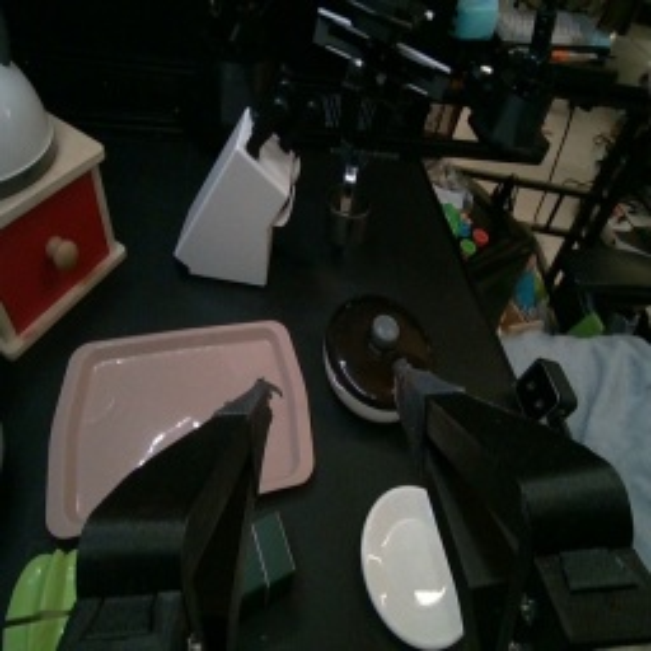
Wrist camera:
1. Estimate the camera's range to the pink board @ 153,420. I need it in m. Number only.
0.378
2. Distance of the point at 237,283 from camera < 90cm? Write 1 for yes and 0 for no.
1
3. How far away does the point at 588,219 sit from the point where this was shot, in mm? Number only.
1247
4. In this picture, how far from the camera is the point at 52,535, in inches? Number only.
12.2
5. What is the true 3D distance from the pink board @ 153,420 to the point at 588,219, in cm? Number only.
135.8
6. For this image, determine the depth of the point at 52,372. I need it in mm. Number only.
393
